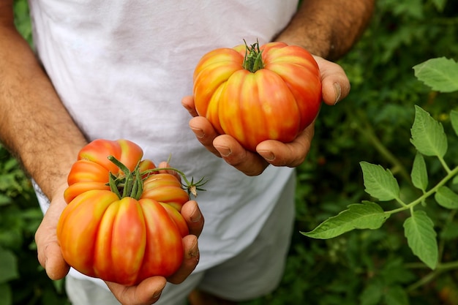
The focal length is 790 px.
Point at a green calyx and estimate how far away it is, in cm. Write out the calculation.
Pixel: (138, 178)
Edges: (108, 178), (204, 183)
Size in the image = √((204 - 108)² + (183 - 178)²) = 96 px
True size ≈ 8.5 cm
Distance = focal length · true size / size in the image = 790 · 8.5 / 96 = 69.9 cm
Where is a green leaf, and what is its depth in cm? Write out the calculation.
Pixel: (350, 221)
Edges: (304, 235), (383, 211)
Size in the image = √((383 - 304)² + (235 - 211)²) = 83 px
True size ≈ 6.8 cm
Distance = focal length · true size / size in the image = 790 · 6.8 / 83 = 64.7 cm
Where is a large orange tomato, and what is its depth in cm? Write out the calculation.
Pixel: (121, 216)
Edges: (96, 140), (143, 279)
Size in the image = √((143 - 96)² + (279 - 140)²) = 147 px
True size ≈ 12.8 cm
Distance = focal length · true size / size in the image = 790 · 12.8 / 147 = 68.8 cm
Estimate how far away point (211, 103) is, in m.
0.74
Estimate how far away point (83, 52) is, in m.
0.81
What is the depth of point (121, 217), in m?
0.68
